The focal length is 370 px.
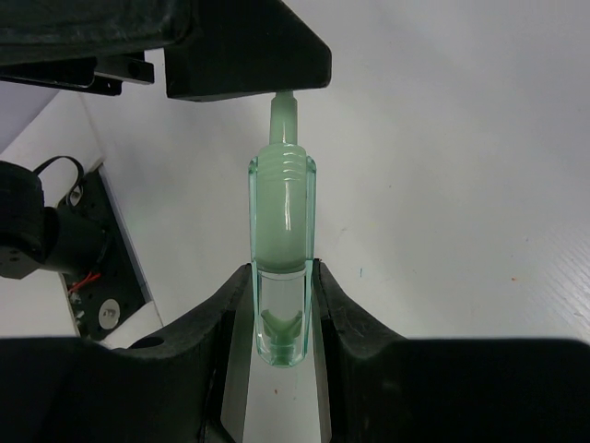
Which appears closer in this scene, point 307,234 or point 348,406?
point 348,406

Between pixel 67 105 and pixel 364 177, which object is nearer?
pixel 364 177

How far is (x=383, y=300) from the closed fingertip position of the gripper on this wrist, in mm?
134

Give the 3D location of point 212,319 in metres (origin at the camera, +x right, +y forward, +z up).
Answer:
(-0.020, 0.088, -0.023)

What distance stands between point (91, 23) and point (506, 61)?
0.942 ft

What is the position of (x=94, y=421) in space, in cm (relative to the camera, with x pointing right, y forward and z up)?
(-2.1, 3.7, -2.0)

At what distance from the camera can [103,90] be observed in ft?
0.494

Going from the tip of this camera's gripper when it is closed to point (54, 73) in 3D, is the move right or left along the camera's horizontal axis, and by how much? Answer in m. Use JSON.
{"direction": "left", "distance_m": 0.078}

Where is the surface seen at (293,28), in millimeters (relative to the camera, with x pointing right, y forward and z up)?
(-1, 119, 64)

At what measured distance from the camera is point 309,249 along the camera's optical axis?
0.144 m

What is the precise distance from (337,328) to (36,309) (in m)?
0.477

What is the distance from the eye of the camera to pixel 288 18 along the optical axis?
11.9cm

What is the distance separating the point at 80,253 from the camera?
0.365 meters

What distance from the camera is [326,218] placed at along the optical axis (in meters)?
0.297

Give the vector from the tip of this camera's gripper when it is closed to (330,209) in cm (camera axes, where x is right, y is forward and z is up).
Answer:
(3.3, 14.8, 3.2)

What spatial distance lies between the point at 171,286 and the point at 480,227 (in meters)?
0.271

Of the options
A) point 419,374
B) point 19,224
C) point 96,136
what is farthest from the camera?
point 96,136

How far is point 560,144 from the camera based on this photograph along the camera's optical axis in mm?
237

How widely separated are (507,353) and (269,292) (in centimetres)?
11.3

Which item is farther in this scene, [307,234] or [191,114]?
[191,114]

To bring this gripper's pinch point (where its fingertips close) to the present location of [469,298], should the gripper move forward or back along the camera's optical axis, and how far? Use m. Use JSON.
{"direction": "forward", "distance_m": 0.088}

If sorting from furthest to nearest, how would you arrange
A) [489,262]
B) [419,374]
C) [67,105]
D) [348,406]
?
[67,105] → [489,262] → [348,406] → [419,374]

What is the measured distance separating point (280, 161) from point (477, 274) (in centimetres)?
16.8

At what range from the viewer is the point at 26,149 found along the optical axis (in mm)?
538

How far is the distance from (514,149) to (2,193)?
0.393m

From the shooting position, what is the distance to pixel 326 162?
311 millimetres

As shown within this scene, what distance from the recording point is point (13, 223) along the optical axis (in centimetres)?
29.2
